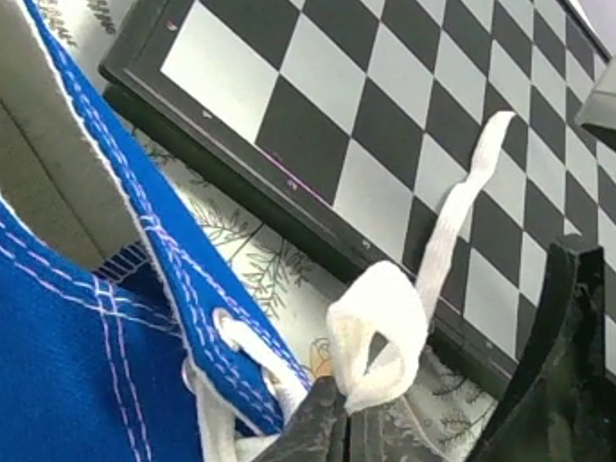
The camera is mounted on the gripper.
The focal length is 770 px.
1. Not the pixel distance, the real one: how far is pixel (609, 408) from pixel (510, 281)?
3.6 inches
2. What's the z-distance of pixel (194, 293) from the camera?
5.8 inches
3. Straight-line distance, pixel (133, 414) to pixel (56, 114)?
2.4 inches
4. Find the depth of pixel (609, 408).
9.8 inches
5. What distance is pixel (133, 414) from the camera at?
5.8 inches
6. Quick sanity check: pixel (340, 263) more than 20 inches out from the camera?
nope
